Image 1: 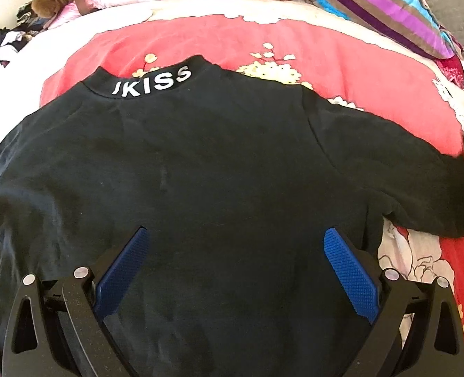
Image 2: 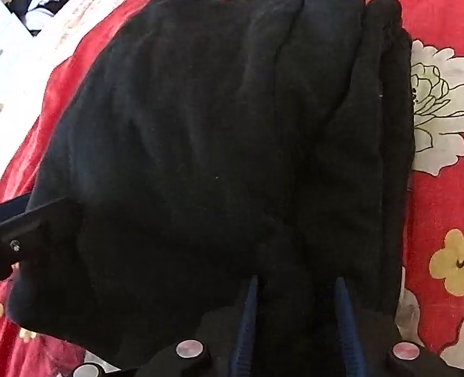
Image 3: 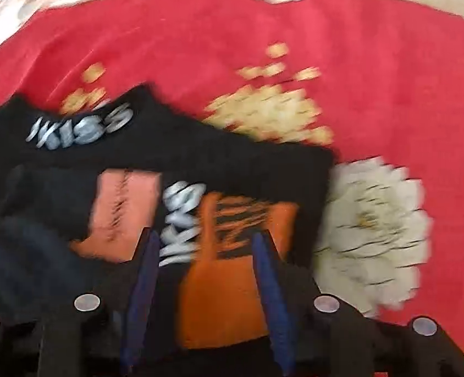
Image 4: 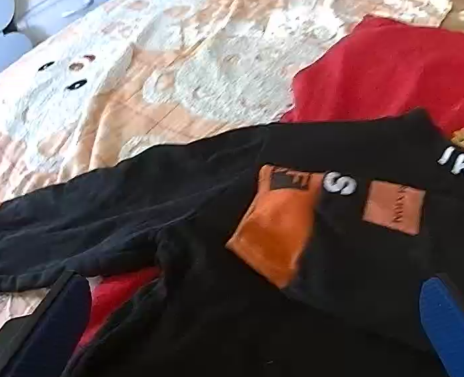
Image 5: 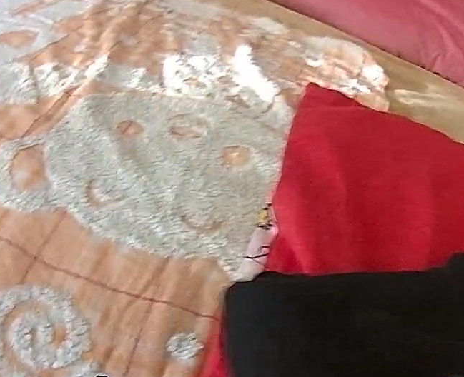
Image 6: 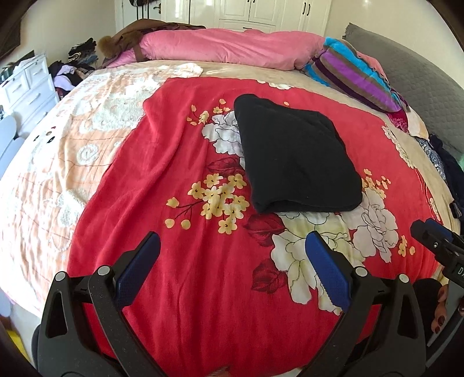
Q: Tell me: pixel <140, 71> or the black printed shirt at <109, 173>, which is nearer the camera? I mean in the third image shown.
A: That's the black printed shirt at <109, 173>.
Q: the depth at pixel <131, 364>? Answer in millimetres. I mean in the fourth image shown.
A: 227 mm or so.
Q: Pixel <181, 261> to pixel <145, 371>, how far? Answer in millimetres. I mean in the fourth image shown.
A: The distance is about 81 mm.
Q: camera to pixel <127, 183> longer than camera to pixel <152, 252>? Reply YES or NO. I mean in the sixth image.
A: YES.
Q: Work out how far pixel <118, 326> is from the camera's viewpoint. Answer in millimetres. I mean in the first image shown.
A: Approximately 108 mm.
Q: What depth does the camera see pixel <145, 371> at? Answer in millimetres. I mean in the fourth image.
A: Approximately 225 mm.
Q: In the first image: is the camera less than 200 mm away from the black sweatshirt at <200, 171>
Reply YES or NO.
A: YES.
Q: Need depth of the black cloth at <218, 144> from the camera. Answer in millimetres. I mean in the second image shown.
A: About 129 mm.
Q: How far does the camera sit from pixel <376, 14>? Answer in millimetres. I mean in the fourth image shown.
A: It's roughly 549 mm from the lens.
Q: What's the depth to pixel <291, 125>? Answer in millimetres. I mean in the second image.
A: Pixel <291, 125> sits about 126 mm away.
